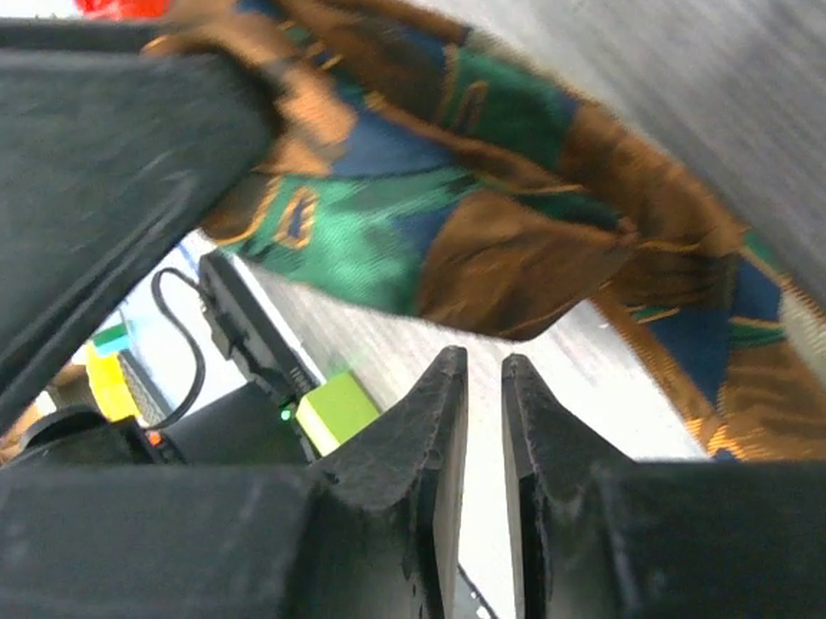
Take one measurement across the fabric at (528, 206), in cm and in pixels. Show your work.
Actual size: about 4.3 cm
Edges: (476, 333), (576, 91)
Apparent size = sqrt((576 - 476)^2 + (333 - 91)^2) = 262 px
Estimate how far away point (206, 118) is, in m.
0.075
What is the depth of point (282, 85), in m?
0.076
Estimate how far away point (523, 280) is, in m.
0.097
